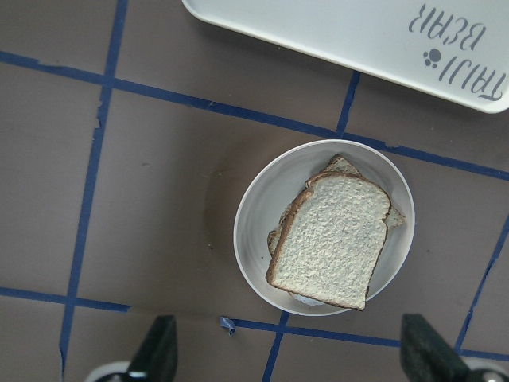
[request] how far till the fingertips are even with the plate located at (278, 183)
Give it in millimeters. Format: JSON
[reply] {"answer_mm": 241}
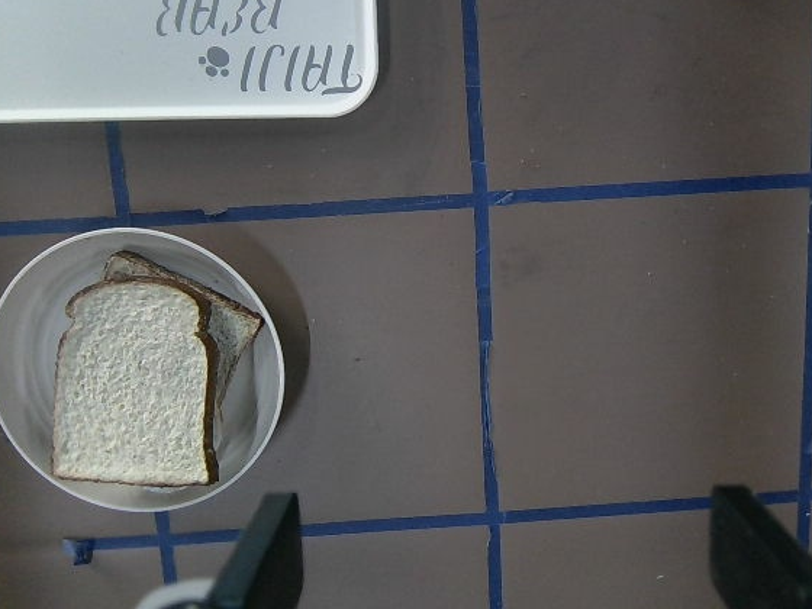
[request] how far till the fingertips are even with the plate located at (31, 319)
Give it in millimeters. Format: JSON
[reply] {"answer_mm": 298}
